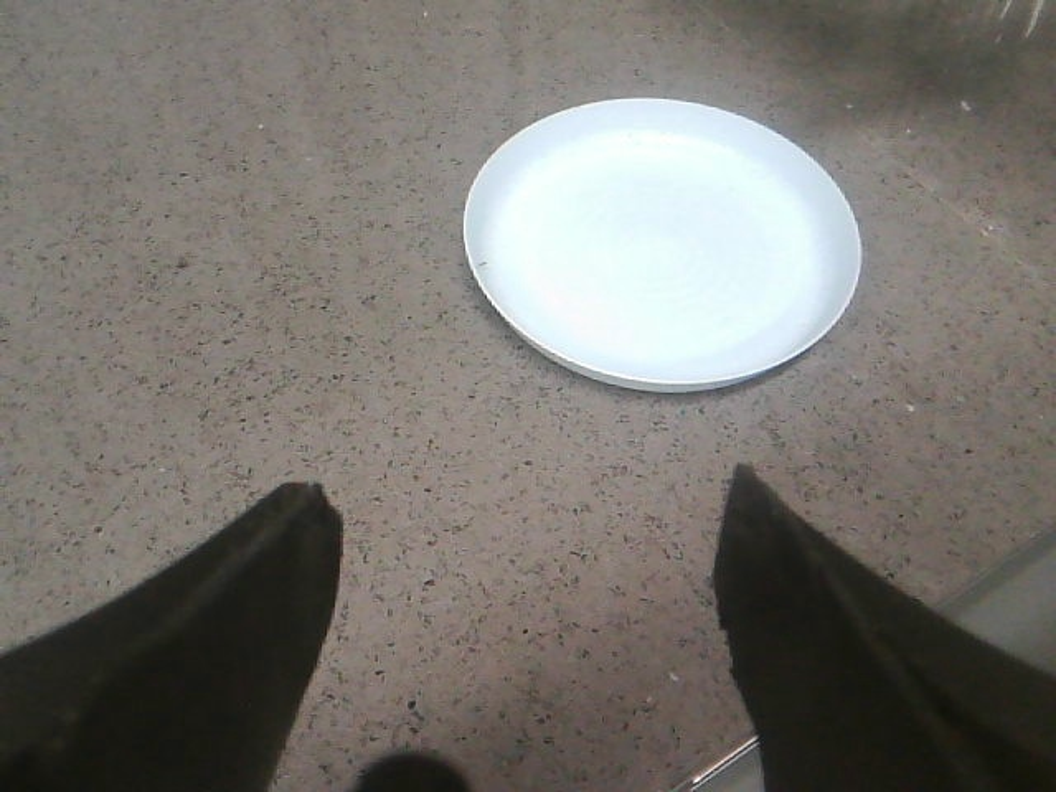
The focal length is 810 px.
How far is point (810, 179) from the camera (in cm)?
40.1
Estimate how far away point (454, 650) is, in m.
0.282
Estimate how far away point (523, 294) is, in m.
0.370
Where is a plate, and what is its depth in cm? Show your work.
Position in the image: (662, 243)
Edges: (466, 245), (860, 245)
Apparent size = 860 - 466 = 394 px
Actual size ≈ 18.1 cm
Depth = focal length · actual size / apparent size = 810 · 18.1 / 394 = 37.2 cm
